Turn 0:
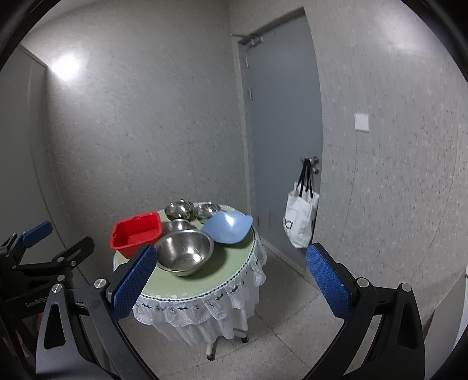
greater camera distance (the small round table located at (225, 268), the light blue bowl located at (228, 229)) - The light blue bowl.
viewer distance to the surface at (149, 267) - 0.10 m.
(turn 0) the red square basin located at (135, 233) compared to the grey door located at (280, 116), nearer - The red square basin.
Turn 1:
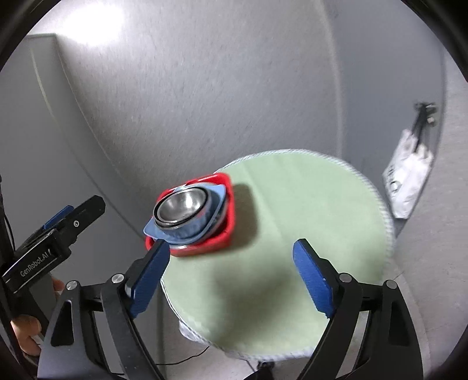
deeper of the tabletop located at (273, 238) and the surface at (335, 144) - The surface at (335, 144).
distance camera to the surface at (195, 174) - 1.42 m.
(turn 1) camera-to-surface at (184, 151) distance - 1.27 m.
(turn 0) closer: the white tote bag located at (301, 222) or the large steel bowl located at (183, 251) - The large steel bowl.
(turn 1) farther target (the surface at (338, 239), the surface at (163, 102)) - The surface at (163, 102).
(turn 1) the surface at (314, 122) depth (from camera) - 1.29 m.
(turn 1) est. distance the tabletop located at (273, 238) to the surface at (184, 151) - 1.10 m.
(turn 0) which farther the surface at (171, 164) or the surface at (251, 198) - The surface at (251, 198).
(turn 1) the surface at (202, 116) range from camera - 1.14 m.
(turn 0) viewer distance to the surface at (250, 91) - 1.58 m.
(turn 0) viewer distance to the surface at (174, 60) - 1.23 m.
